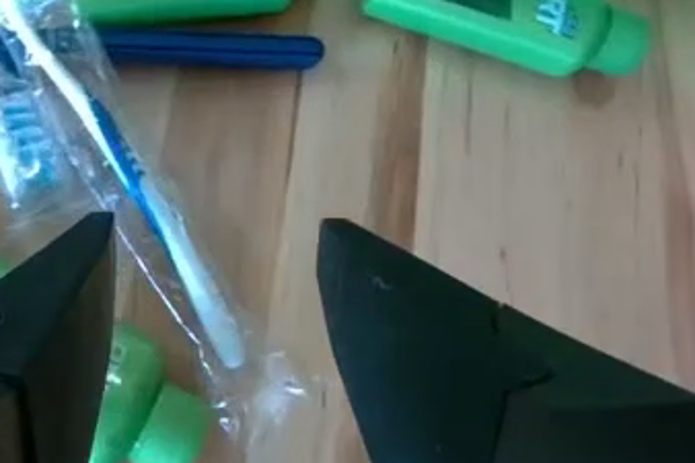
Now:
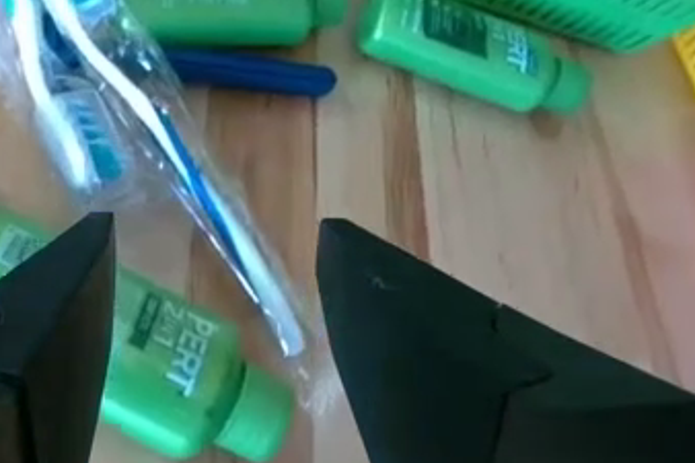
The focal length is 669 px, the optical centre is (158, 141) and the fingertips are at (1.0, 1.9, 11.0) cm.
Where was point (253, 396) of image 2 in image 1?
[162, 418]
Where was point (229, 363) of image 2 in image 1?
[139, 386]
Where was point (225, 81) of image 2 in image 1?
[191, 62]
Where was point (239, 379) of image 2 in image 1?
[150, 402]
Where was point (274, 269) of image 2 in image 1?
[214, 275]
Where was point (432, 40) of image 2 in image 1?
[443, 0]
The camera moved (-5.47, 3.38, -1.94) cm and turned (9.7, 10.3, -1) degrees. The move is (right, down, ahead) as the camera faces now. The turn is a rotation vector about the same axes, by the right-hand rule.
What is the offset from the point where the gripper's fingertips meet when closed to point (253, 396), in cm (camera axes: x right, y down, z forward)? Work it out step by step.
Same point in image 1: (162, 418)
Lens distortion: small
With the camera's turn undone = (162, 418) rotated by (-9.7, -10.3, 1) degrees = (28, 568)
Disparity in x = 28 - 253 = -225 px
Pixels from centre = 28 - 158 = -130 px
Depth = (focal length * move right - pixels from centre * move ahead) / disparity = (669 * (-5.47) - (-130) * (-1.94)) / (-225) = (-3659.43 - 252.2) / (-225) = -3911.63 / (-225) = 17.4 cm
Right of the camera = (x - centre x) * depth / focal length = (253 - 158) * 17.4 / 669 = 2.5 cm
Down from the camera = (y - centre y) * depth / focal length = (396 - 141) * 17.4 / 669 = 6.6 cm
From the fingertips = (right, down, depth) - fingertips = (2.5, 6.6, 17.4) - (1.0, 1.9, 11.0) = (1.5, 4.7, 6.4) cm
Between the fingers? no
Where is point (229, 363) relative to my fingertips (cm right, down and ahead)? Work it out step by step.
Same point in image 1: (139, 386)
Lens distortion: small
With the camera's turn undone = (139, 386) rotated by (-9.7, -10.3, 1) degrees = (4, 531)
Disparity in x = 4 - 229 = -225 px
Pixels from centre = 4 - 158 = -154 px
Depth = (focal length * move right - pixels from centre * move ahead) / disparity = (669 * (-5.47) - (-154) * (-1.94)) / (-225) = (-3659.43 - 298.76) / (-225) = -3958.19 / (-225) = 17.6 cm
Right of the camera = (x - centre x) * depth / focal length = (229 - 158) * 17.6 / 669 = 1.9 cm
Down from the camera = (y - centre y) * depth / focal length = (363 - 141) * 17.6 / 669 = 5.8 cm
From the fingertips = (right, down, depth) - fingertips = (1.9, 5.8, 17.6) - (1.0, 1.9, 11.0) = (0.9, 3.9, 6.6) cm
Between the fingers? no
